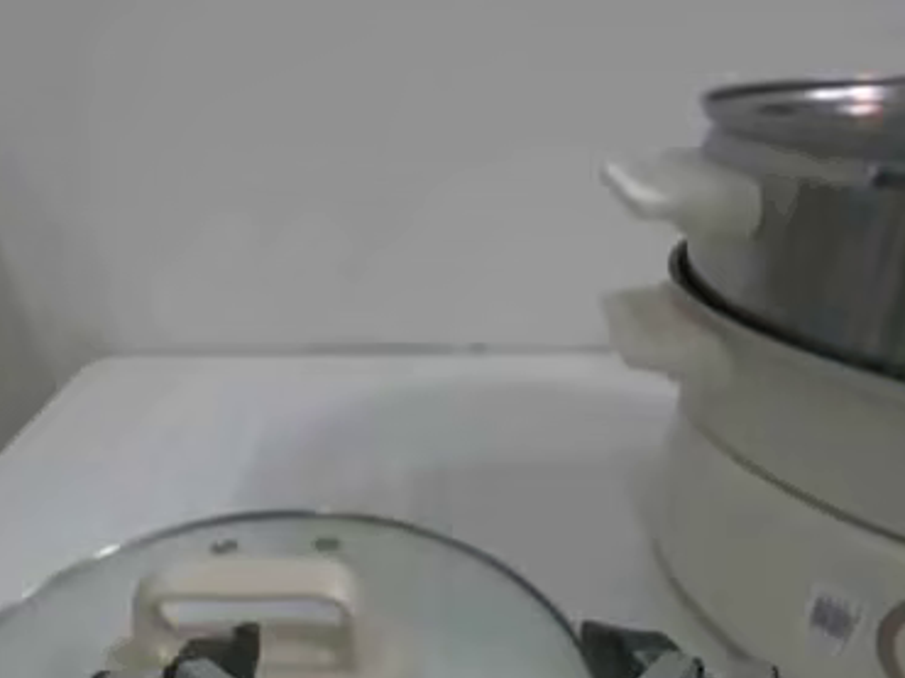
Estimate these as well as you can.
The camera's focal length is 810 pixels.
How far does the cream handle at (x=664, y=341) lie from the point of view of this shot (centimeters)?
The depth is 32.5 cm.

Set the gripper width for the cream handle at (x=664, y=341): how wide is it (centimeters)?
Just about 3.2 cm.

